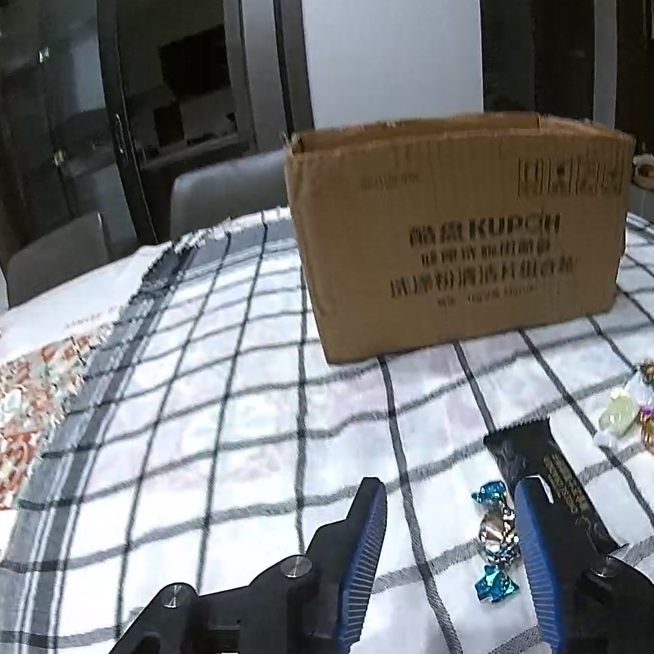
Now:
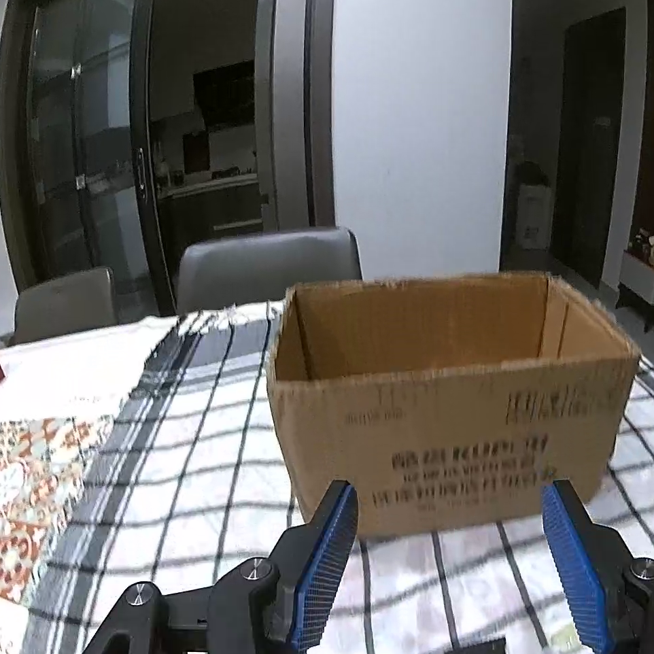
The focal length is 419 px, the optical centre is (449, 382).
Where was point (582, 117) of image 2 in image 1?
[556, 50]
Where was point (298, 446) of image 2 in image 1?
[315, 226]
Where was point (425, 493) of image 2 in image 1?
[444, 281]
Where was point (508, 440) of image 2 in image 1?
[522, 216]
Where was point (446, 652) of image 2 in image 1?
[486, 439]
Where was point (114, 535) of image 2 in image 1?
[114, 410]
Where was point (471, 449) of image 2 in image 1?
[487, 223]
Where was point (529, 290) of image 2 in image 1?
[522, 128]
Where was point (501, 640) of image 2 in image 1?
[545, 421]
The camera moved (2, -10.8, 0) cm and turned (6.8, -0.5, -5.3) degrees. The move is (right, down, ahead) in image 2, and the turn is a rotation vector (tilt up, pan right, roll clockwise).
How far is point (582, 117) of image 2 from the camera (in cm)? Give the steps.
Same point in image 1: (556, 50)
Lens distortion: too large to triangulate
Estimated depth ~ 261.1 cm
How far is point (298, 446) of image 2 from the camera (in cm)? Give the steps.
Same point in image 1: (315, 226)
Lens distortion: too large to triangulate
Estimated depth ~ 22.8 cm
